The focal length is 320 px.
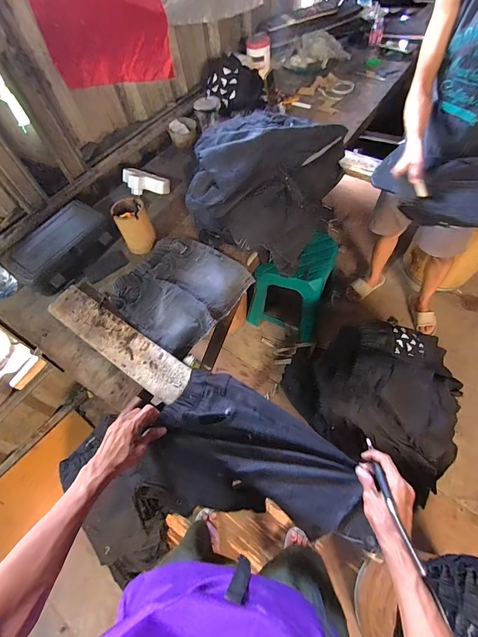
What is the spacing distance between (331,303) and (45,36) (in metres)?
1.637

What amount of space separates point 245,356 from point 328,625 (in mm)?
1286

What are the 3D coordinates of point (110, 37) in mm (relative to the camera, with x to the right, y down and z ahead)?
(-453, -990, 1126)

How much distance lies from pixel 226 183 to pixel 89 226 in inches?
17.81

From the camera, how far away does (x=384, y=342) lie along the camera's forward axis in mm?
1131

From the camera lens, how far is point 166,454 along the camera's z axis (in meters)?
1.267

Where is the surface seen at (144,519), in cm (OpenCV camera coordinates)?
(-35.8, 76.5, 118.7)

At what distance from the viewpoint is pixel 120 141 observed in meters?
1.231

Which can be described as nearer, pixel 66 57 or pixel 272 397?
pixel 66 57

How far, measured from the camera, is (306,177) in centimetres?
96.5

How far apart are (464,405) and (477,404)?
5.8 centimetres

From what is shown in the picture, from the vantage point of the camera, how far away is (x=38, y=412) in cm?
151.3

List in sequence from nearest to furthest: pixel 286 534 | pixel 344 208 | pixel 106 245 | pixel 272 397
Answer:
pixel 106 245 < pixel 286 534 < pixel 272 397 < pixel 344 208

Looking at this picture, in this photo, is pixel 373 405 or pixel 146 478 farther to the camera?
pixel 146 478

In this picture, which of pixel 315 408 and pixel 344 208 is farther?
pixel 344 208

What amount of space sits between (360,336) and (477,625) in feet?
2.596

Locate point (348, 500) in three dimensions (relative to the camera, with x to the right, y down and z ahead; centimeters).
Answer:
(19.9, 33.2, 57.4)

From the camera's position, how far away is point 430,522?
1.380 m

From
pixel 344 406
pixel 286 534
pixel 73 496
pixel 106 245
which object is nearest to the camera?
pixel 73 496

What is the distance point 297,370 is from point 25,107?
1.468 meters

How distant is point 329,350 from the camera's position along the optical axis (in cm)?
128.6

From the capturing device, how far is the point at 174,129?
1314 mm

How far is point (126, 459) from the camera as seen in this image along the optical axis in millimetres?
567
